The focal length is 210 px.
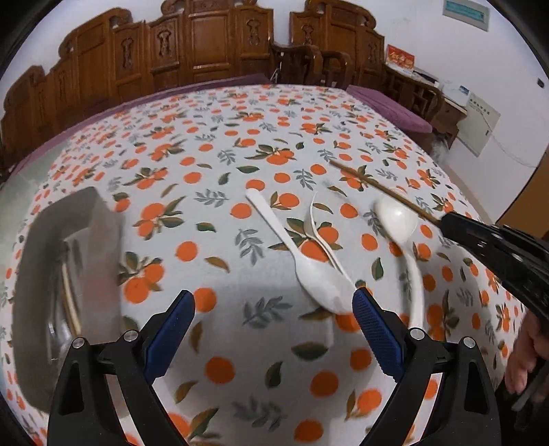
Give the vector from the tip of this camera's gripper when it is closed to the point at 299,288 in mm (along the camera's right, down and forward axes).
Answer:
(20, 10, 36)

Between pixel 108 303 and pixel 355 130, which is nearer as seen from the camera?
pixel 108 303

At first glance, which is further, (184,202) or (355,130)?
(355,130)

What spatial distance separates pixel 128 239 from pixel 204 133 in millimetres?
210

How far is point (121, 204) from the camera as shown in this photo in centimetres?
20.4

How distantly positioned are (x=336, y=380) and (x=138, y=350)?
13.3 centimetres

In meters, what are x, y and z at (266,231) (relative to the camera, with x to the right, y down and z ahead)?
(-0.007, -0.002, 0.197)

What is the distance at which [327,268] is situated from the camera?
0.576 feet

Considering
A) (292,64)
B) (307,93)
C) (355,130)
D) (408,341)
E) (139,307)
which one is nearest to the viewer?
(408,341)

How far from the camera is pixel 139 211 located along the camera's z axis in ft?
0.657

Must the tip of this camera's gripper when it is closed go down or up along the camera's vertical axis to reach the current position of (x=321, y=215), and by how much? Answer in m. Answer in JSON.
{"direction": "up", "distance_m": 0.053}

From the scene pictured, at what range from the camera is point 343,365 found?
0.428ft

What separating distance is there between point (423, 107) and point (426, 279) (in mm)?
1239

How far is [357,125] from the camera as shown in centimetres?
36.7

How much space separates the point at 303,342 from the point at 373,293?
0.249ft

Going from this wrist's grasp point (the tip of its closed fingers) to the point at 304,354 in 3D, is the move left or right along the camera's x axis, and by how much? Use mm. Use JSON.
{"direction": "right", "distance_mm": 22}

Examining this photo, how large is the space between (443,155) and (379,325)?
70.98 inches

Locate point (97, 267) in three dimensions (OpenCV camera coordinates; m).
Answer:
(-0.140, 0.026, 0.122)

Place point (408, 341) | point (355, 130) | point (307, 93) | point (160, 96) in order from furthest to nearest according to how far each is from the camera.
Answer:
point (160, 96)
point (307, 93)
point (355, 130)
point (408, 341)

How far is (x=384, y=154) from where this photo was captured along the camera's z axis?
12.14 inches

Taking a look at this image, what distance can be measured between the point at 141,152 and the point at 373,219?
344 millimetres

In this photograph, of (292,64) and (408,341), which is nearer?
(408,341)

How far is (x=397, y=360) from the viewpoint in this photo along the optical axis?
0.059 m

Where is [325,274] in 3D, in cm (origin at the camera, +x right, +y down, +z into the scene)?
(4.3, 3.4, 17.2)

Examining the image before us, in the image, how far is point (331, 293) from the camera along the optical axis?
0.160 meters

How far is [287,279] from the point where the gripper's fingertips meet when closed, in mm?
42

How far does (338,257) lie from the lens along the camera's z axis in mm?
186
